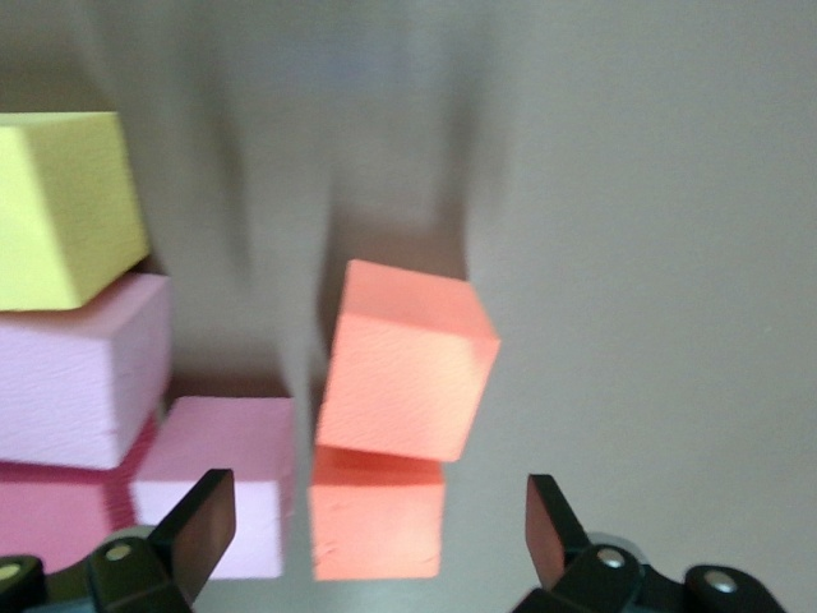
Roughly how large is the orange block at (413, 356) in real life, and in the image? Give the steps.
Physical size: about 8.1 cm
Edge pixels: (395, 454), (429, 275)
Size in the image = sqrt((429 - 395)^2 + (454 - 275)^2) = 182 px
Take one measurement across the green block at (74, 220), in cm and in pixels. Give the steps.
Physical size: about 6.8 cm
Edge pixels: (74, 113), (74, 307)
Size in the image = 307 - 113 = 194 px
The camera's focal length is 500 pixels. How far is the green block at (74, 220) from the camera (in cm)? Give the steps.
Distance from the camera = focal length * physical size / size in the image = 500 * 6.8 / 194 = 17.5 cm
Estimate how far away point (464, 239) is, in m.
0.23
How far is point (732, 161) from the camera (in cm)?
22.3
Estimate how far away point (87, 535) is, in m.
0.21
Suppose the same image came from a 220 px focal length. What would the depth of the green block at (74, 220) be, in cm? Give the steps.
Distance from the camera = focal length * physical size / size in the image = 220 * 6.8 / 194 = 7.7 cm
